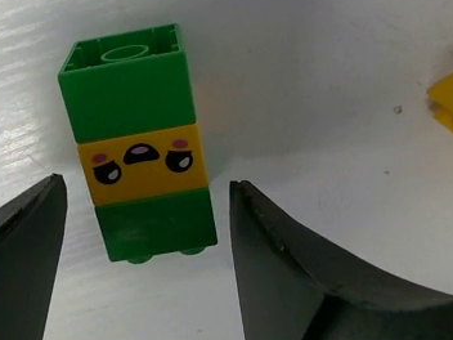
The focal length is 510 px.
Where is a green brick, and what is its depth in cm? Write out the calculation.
Location: (125, 83)
Endpoints: (63, 95), (187, 72)
Apparent span = sqrt((187 - 63)^2 + (95 - 72)^2) = 126 px
Real span ≈ 3.0 cm
Distance = focal length * real span / apparent span = 510 * 3.0 / 126 = 12.1 cm
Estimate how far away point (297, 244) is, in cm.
9.5
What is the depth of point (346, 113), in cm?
16.1
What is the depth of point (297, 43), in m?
0.152
